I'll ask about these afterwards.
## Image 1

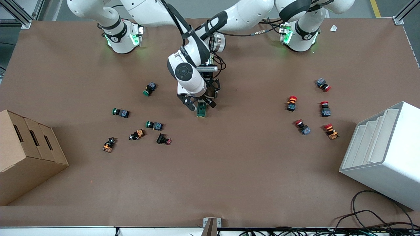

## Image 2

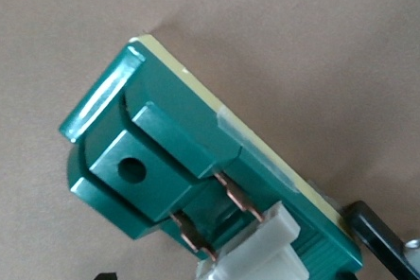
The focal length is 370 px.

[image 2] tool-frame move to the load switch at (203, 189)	Left: 0.6 centimetres; up: 4.8 centimetres; back: 3.2 centimetres.
